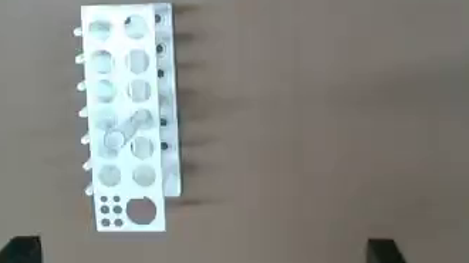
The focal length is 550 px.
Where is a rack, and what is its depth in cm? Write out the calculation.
Position in the image: (127, 115)
Edges: (124, 5), (135, 230)
Apparent span = sqrt((135 - 124)**2 + (230 - 5)**2) = 225 px
Physical span ~ 22.5 cm
Distance = focal length * physical span / apparent span = 550 * 22.5 / 225 = 55.0 cm
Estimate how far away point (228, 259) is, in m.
0.65
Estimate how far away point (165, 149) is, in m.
0.61
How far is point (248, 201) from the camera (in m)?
0.64
